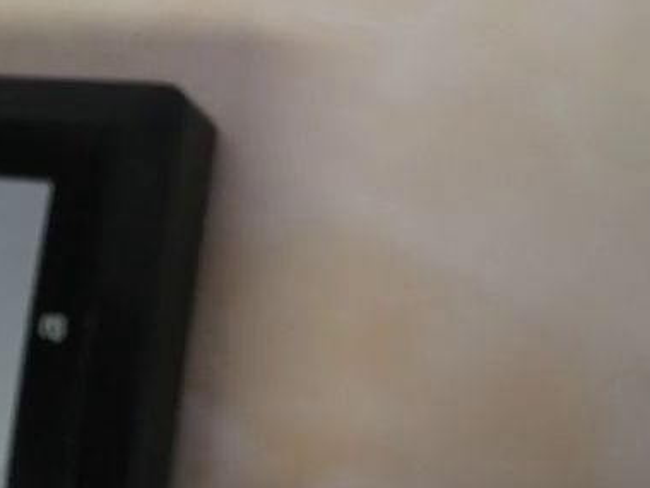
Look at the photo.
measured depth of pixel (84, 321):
9.2 centimeters
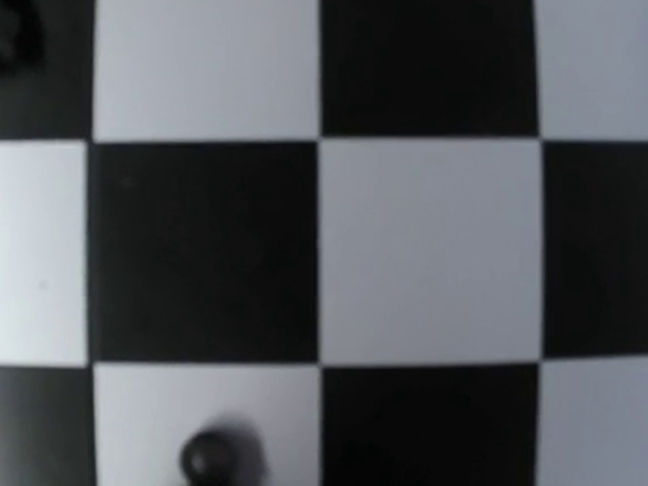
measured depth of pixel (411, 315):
10.8 centimeters
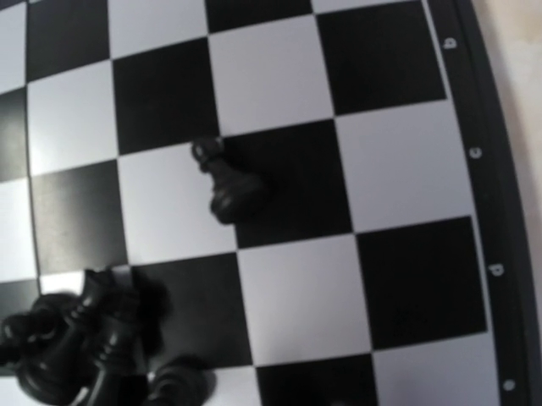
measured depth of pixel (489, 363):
10.4 centimeters
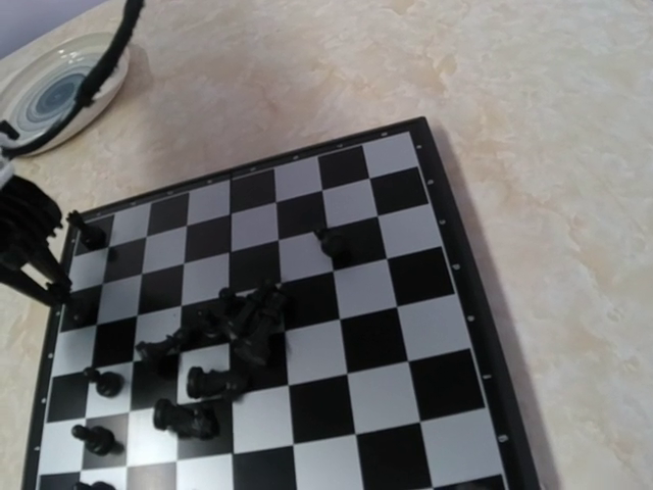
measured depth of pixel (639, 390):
23.0 centimeters
